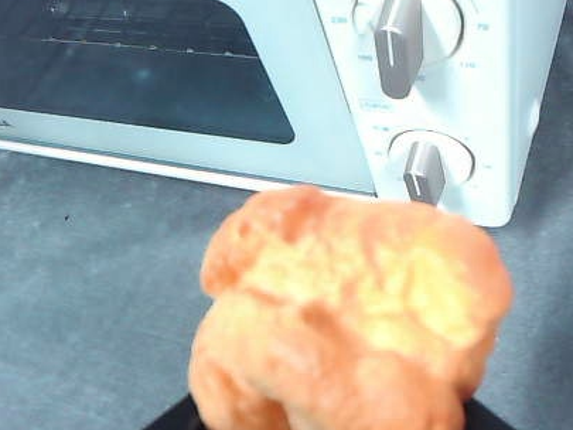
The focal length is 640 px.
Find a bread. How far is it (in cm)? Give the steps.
Location: (348, 320)
Edge pixels: (189, 380), (464, 413)
Span in pixels = sqrt((464 - 189)^2 + (413 - 380)^2) = 277 px
True span: about 4.1 cm
Distance from the camera = focal length * true span / span in pixels = 640 * 4.1 / 277 = 9.5 cm
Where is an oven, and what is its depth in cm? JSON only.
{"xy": [426, 67], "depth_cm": 22.3}
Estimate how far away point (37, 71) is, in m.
0.43
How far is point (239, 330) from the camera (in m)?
0.09
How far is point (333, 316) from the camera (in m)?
0.09
